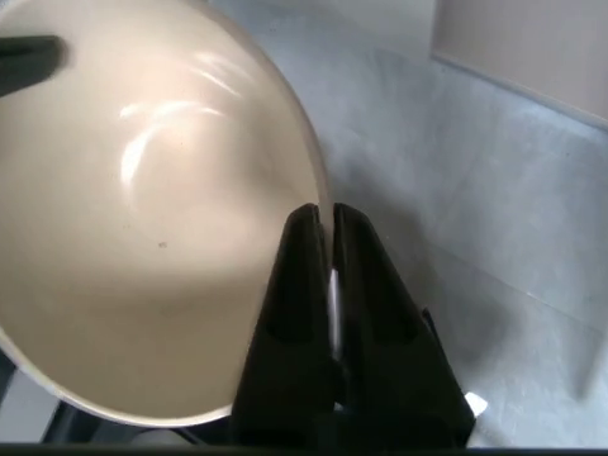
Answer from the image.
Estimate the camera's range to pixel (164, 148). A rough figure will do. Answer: 19 centimeters
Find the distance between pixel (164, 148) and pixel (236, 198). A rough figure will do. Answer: 4 centimeters
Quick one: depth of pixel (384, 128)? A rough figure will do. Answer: 69 centimeters
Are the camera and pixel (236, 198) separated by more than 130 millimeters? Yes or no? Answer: yes
